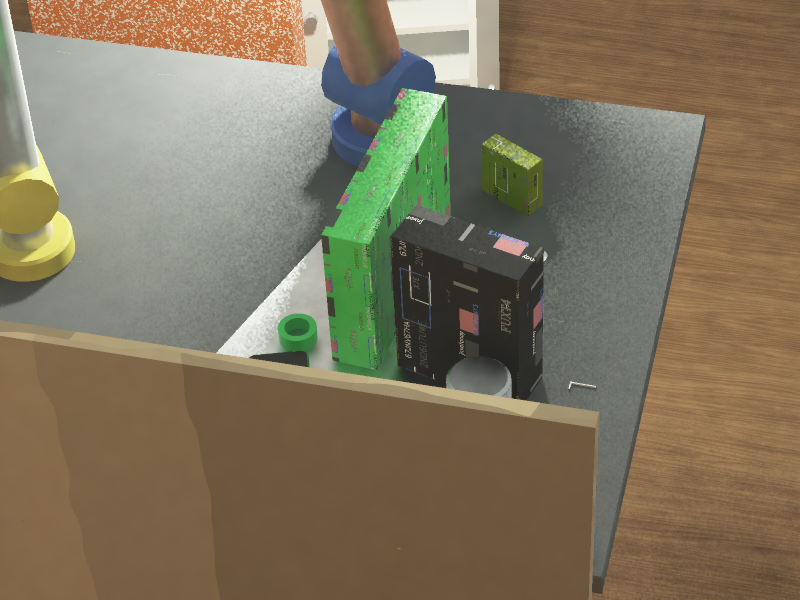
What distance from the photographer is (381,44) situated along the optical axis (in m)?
2.62

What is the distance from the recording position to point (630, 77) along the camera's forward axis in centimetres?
437.9

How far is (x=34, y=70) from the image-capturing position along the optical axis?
293.7 cm

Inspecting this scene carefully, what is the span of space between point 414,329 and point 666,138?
1.819 ft

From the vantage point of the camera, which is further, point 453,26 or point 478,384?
point 453,26

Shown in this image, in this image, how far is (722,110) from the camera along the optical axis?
4286mm

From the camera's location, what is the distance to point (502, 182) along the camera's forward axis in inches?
104.97

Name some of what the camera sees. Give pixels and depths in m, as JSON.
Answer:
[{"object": "box", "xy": [375, 216], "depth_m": 2.366}]

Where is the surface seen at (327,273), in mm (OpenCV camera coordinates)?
(-85, -31, 2388)

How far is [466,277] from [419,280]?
69 millimetres

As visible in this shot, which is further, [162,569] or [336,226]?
[336,226]

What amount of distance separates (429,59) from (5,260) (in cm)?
176.0

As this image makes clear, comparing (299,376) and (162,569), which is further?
(162,569)

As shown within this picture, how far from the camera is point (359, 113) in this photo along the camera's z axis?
8.899 feet

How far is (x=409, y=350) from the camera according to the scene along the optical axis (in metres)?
2.45

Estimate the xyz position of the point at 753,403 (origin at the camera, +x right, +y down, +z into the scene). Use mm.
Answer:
(638, 187, 3683)

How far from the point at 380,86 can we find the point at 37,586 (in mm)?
826

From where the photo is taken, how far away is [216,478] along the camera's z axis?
200.9 cm
